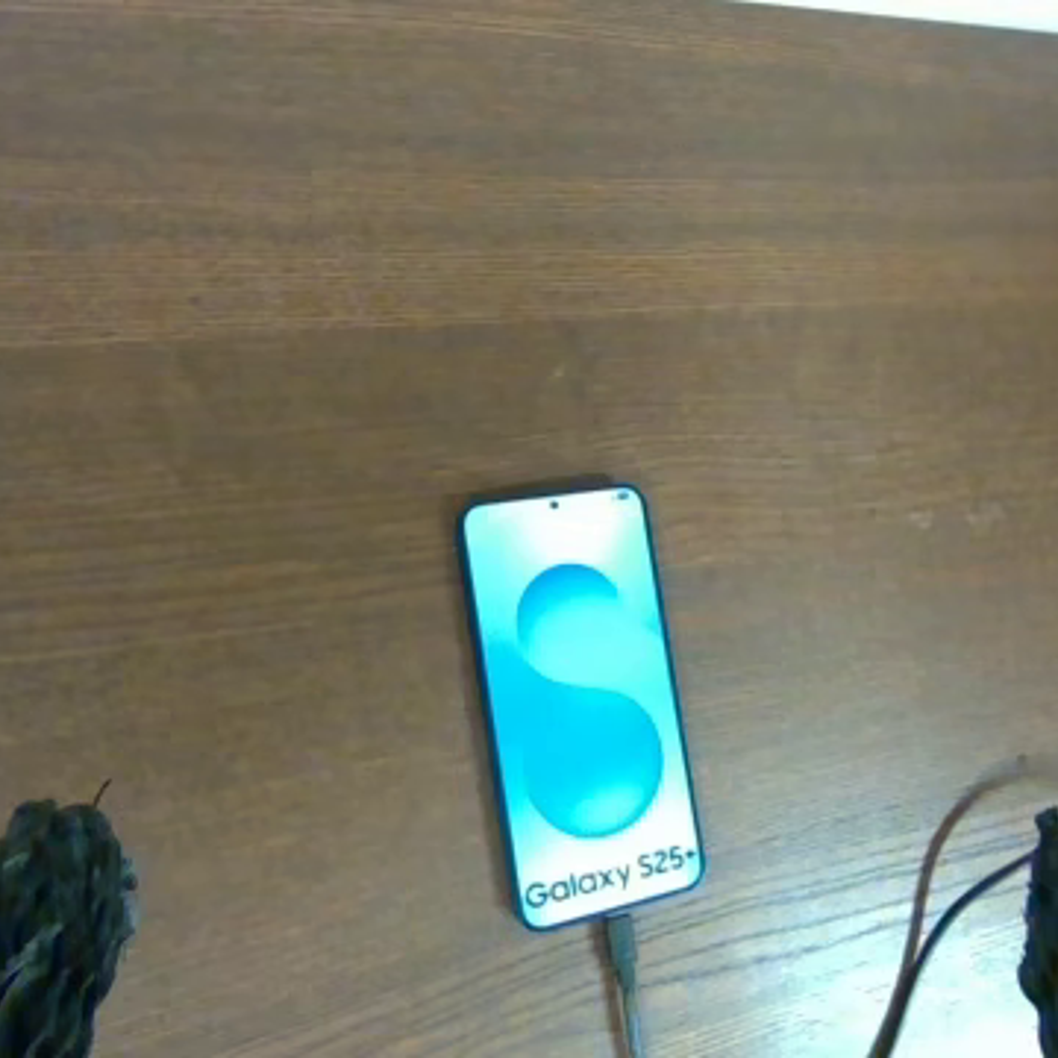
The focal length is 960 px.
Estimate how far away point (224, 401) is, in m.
0.34
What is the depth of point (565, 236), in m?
0.39
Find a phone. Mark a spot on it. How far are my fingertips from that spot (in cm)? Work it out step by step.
Where the fingertips would meet: pixel (585, 869), depth ≈ 9.5 cm
Phone: pixel (598, 797), depth ≈ 35.7 cm
Forward = object depth − fingertip depth = 35.7 − 9.5 = 26.2 cm
Right of the fingertips ≈ 0.2 cm
Down from the fingertips ≈ 6.6 cm
Distance = √(forward² + right² + down²) = √(26.2² + 0.2² + 6.6²) = 27.0 cm
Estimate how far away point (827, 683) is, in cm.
41.1
